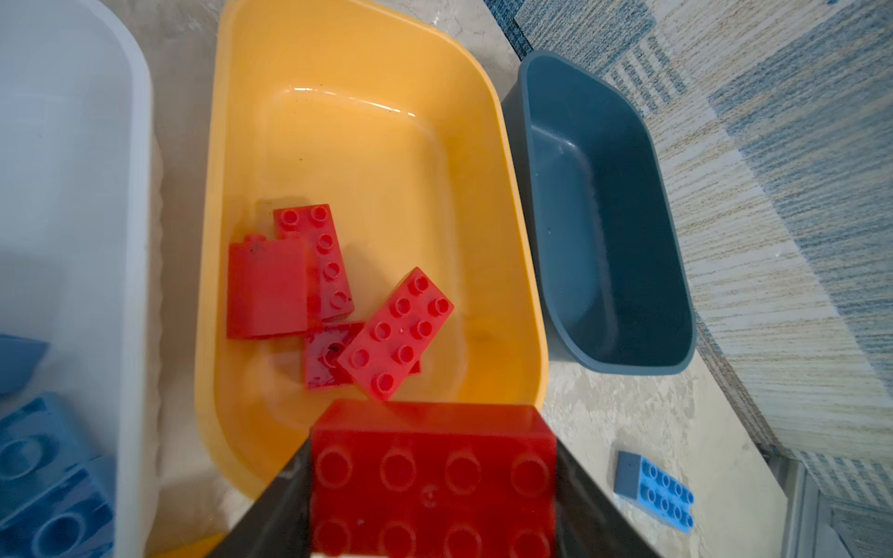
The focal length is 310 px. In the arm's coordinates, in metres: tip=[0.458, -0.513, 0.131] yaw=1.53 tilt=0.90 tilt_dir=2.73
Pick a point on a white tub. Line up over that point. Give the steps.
White tub: pixel (79, 152)
Spot straight below the gripper: (426, 449)
Gap right in the image: about -0.149 m
Gap up in the image: about 0.123 m
Image right, in the arm's axes = (cos(yaw), sin(yaw)) = (cos(1.53), sin(1.53)) = (0.041, 0.999)
Image up, in the arm's axes = (-sin(yaw), cos(yaw)) = (-0.999, 0.041)
Move = gap right * image right + gap up * image up = -0.149 * (0.041, 0.999) + 0.123 * (-0.999, 0.041) = (-0.129, -0.144) m
Goal = tip + move = (0.458, -0.513) + (-0.129, -0.144) = (0.329, -0.657) m
Distance to move = sqrt((-0.129)^2 + (-0.144)^2) = 0.193 m
Lined up already (within 0.02 m)? 0.193 >= 0.02, so no
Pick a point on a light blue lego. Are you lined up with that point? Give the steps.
Light blue lego: pixel (63, 524)
Spot straight below the gripper: (426, 449)
Gap right in the image: about -0.107 m
Gap up in the image: about -0.026 m
Image right, in the arm's axes = (cos(yaw), sin(yaw)) = (cos(1.53), sin(1.53)) = (0.041, 0.999)
Image up, in the arm's axes = (-sin(yaw), cos(yaw)) = (-0.999, 0.041)
Move = gap right * image right + gap up * image up = -0.107 * (0.041, 0.999) + (-0.026) * (-0.999, 0.041) = (0.022, -0.108) m
Goal = tip + move = (0.458, -0.513) + (0.022, -0.108) = (0.480, -0.621) m
Distance to move = sqrt(0.022^2 + (-0.108)^2) = 0.110 m
Lined up (within 0.02 m)? 0.110 >= 0.02, so no
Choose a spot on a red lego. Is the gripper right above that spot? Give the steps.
Red lego: pixel (379, 359)
Spot straight below the gripper: (426, 449)
Gap right in the image: about 0.001 m
Gap up in the image: about 0.030 m
Image right, in the arm's axes = (cos(yaw), sin(yaw)) = (cos(1.53), sin(1.53)) = (0.041, 0.999)
Image up, in the arm's axes = (-sin(yaw), cos(yaw)) = (-0.999, 0.041)
Move = gap right * image right + gap up * image up = 0.001 * (0.041, 0.999) + 0.030 * (-0.999, 0.041) = (-0.030, 0.002) m
Goal = tip + move = (0.458, -0.513) + (-0.030, 0.002) = (0.428, -0.511) m
Distance to move = sqrt((-0.030)^2 + 0.002^2) = 0.030 m
Lined up (within 0.02 m)? 0.030 >= 0.02, so no
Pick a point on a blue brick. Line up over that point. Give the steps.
Blue brick: pixel (643, 483)
Spot straight below the gripper: (426, 449)
Gap right in the image: about 0.229 m
Gap up in the image: about -0.049 m
Image right, in the arm's axes = (cos(yaw), sin(yaw)) = (cos(1.53), sin(1.53)) = (0.041, 0.999)
Image up, in the arm's axes = (-sin(yaw), cos(yaw)) = (-0.999, 0.041)
Move = gap right * image right + gap up * image up = 0.229 * (0.041, 0.999) + (-0.049) * (-0.999, 0.041) = (0.058, 0.227) m
Goal = tip + move = (0.458, -0.513) + (0.058, 0.227) = (0.516, -0.286) m
Distance to move = sqrt(0.058^2 + 0.227^2) = 0.234 m
Lined up already (within 0.02 m)? 0.234 >= 0.02, so no
